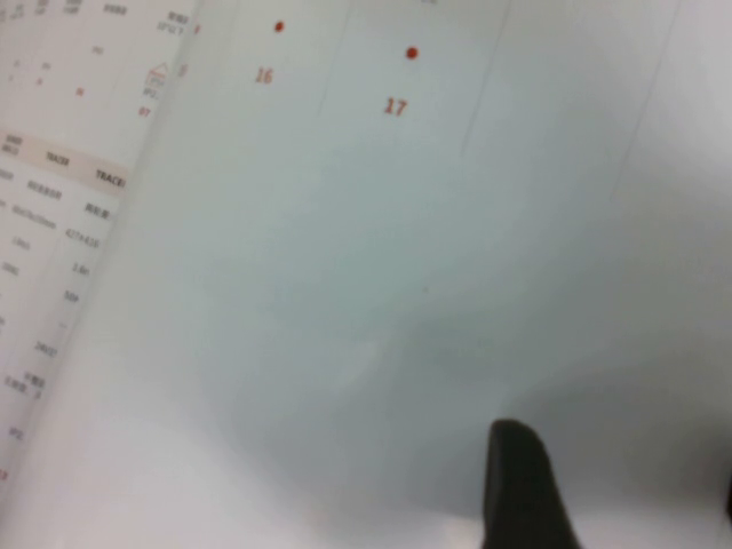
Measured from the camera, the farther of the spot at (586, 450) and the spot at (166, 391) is the spot at (166, 391).
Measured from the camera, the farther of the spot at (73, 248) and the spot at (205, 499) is the spot at (73, 248).
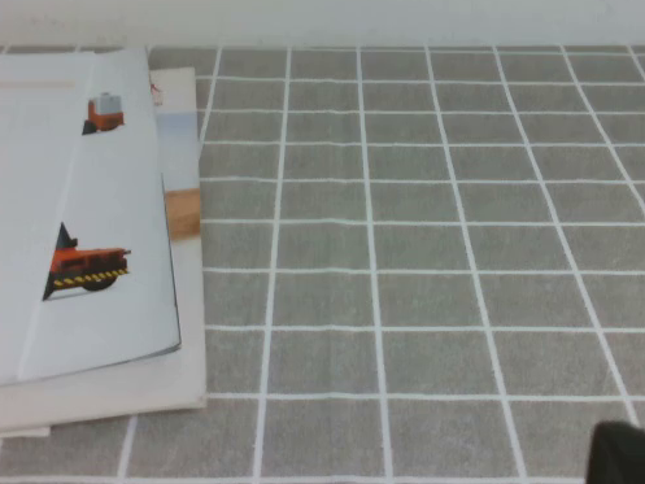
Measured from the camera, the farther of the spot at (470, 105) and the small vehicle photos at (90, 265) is the spot at (470, 105).
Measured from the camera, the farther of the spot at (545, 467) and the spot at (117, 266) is the spot at (117, 266).
